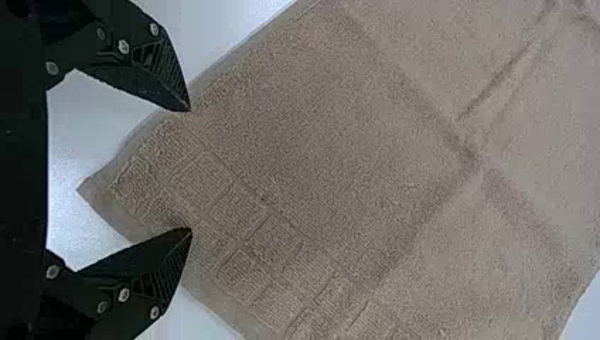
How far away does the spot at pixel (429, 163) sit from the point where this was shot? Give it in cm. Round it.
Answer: Looks like 24 cm.
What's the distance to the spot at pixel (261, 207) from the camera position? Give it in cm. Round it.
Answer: Close to 20 cm.
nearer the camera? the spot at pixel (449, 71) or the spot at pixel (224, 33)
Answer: The spot at pixel (224, 33) is closest.
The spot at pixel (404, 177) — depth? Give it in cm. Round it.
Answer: I'd estimate 23 cm.
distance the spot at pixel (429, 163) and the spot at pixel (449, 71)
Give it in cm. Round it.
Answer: I'd say 8 cm.
